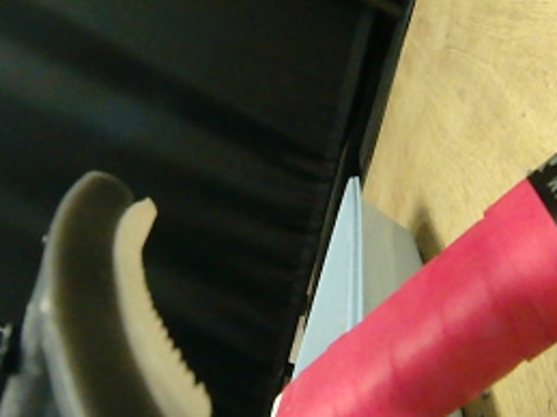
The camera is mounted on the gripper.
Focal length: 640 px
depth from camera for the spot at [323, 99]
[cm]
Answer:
61.7 cm
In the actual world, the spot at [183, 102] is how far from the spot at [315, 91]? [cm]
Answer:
13.3 cm
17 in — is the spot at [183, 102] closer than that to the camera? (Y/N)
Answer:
N
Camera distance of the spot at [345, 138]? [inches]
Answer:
24.9 in
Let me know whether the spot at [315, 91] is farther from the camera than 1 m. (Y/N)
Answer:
N
